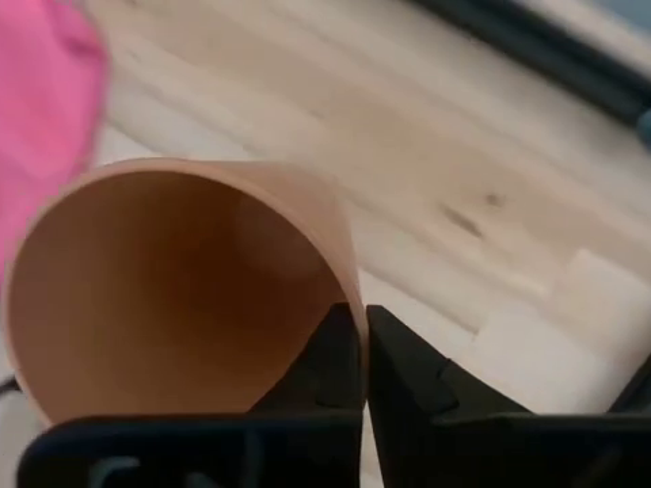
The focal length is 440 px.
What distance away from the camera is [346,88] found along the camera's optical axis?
23.9 cm

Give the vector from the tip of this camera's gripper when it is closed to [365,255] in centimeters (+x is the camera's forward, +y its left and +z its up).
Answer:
(14.5, -1.2, 1.3)

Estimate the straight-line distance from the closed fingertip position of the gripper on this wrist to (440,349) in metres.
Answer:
0.167

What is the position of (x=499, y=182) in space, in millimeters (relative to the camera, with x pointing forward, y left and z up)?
(243, -97, 34)

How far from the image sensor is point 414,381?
0.224 ft

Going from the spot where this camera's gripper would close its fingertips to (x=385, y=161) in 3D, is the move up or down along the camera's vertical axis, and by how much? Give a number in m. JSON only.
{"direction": "up", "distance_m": 0.065}

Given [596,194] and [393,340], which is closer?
[393,340]

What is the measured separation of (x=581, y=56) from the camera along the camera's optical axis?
0.220 m

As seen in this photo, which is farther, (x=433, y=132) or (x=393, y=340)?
(x=433, y=132)

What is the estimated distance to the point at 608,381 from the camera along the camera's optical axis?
257mm

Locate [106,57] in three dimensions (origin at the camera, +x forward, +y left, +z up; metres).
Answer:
(0.242, 0.121, 0.103)

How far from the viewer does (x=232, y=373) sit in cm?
14.6

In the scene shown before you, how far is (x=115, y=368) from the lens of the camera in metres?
0.123

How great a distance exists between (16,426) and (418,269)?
0.914 feet

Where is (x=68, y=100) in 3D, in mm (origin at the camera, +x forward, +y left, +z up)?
(237, 139, 78)

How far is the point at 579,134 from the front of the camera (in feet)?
0.777

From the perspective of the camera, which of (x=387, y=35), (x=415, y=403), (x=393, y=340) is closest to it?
(x=415, y=403)

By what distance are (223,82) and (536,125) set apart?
0.567ft

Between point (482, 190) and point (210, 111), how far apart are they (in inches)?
6.20

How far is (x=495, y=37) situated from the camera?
0.225m

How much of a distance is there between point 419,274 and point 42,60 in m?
0.234

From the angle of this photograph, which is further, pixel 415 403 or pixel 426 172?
pixel 426 172

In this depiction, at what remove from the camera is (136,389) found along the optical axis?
12.2 cm

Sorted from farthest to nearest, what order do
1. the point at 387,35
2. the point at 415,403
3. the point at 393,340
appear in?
the point at 387,35
the point at 393,340
the point at 415,403

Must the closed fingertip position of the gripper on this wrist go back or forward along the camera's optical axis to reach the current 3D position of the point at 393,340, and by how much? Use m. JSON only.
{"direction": "back", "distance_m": 0.025}

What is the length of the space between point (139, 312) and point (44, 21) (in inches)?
7.16

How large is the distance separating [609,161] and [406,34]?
0.131m
